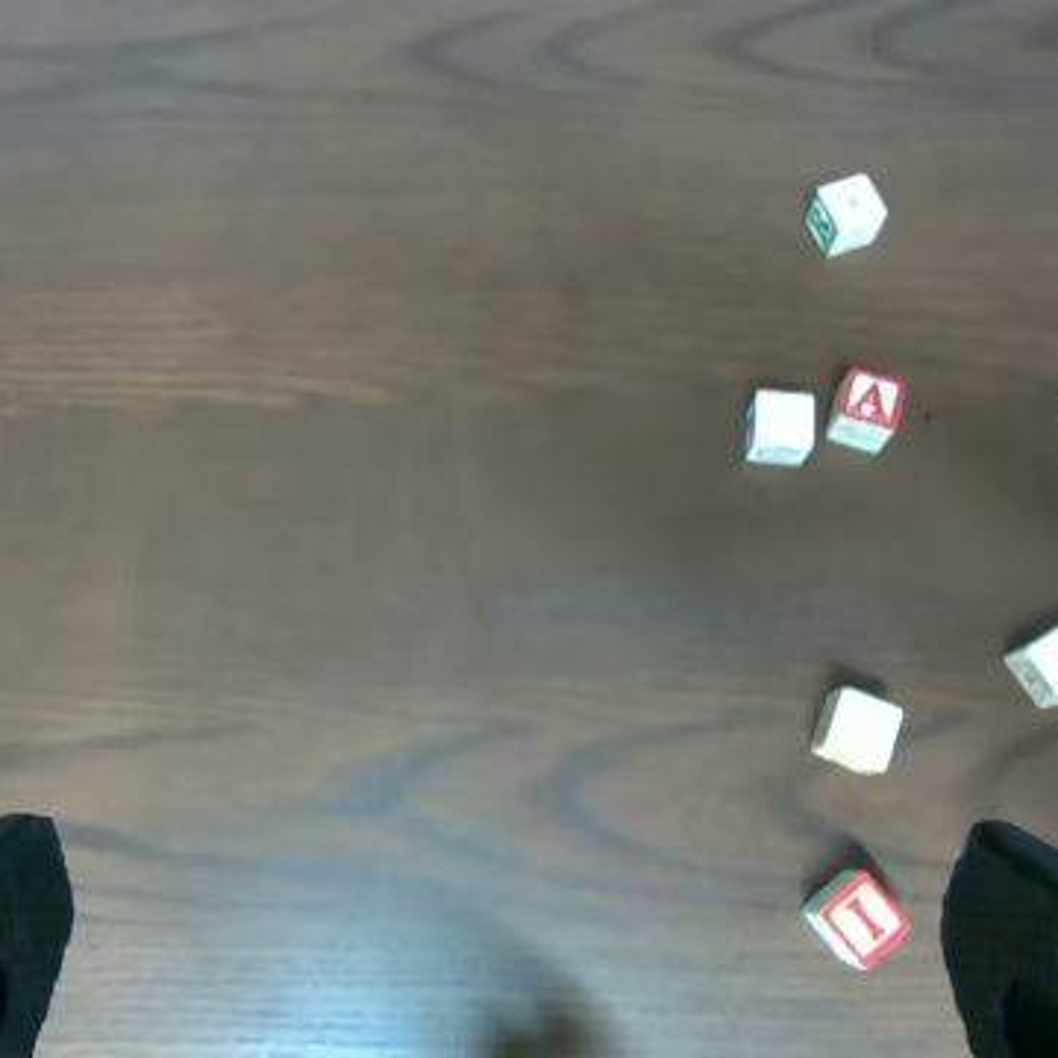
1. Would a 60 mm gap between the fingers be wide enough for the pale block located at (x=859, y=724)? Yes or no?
Yes.
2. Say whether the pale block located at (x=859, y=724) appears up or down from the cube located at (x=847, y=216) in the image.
Down.
